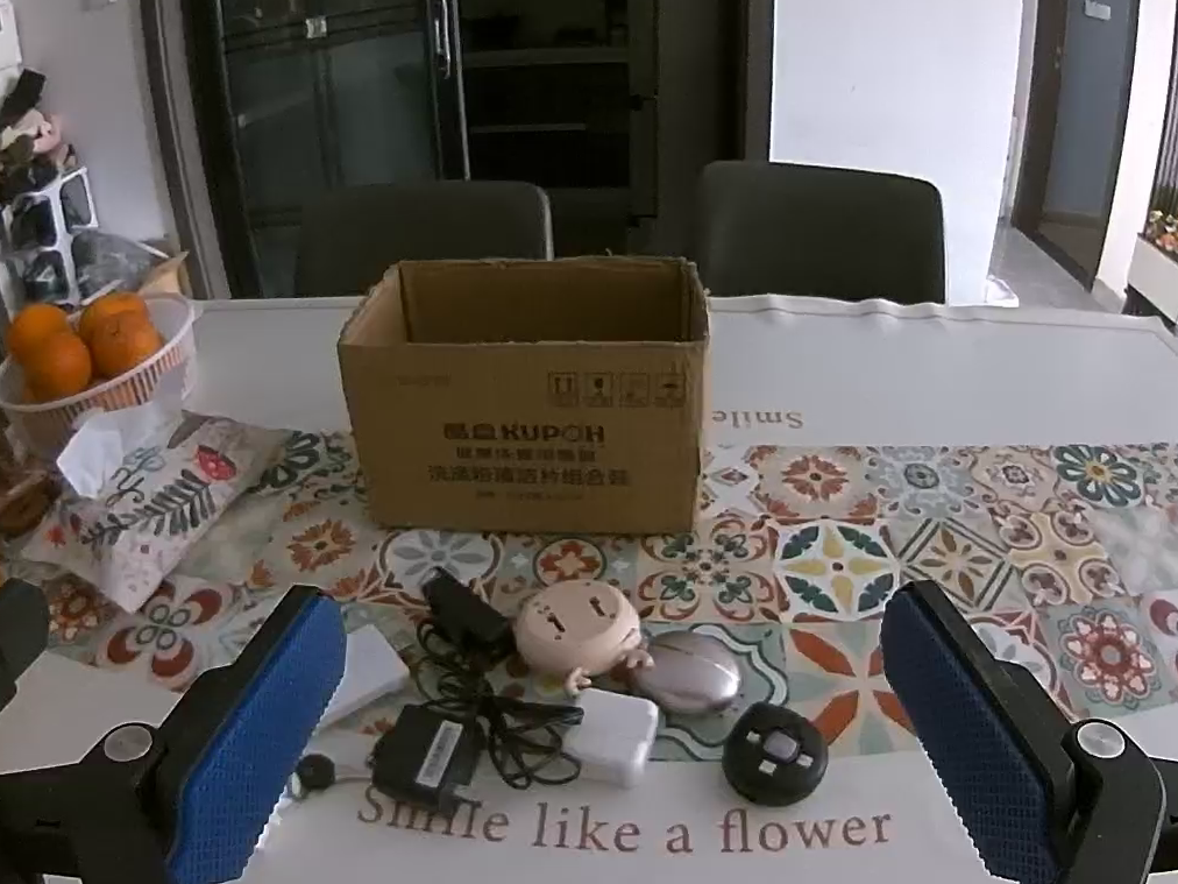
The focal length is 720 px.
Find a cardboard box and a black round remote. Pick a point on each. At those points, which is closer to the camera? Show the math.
Cardboard box: at (512, 396), depth ≈ 43.3 cm
Black round remote: at (776, 749), depth ≈ 32.0 cm
Comparison: 32.0 < 43.3
Closer to the camera: black round remote
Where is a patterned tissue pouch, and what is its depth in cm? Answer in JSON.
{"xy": [123, 538], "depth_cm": 41.2}
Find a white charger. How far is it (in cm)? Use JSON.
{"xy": [609, 743], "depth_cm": 32.7}
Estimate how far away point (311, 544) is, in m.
0.491
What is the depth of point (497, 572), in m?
0.470
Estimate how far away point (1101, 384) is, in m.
0.651
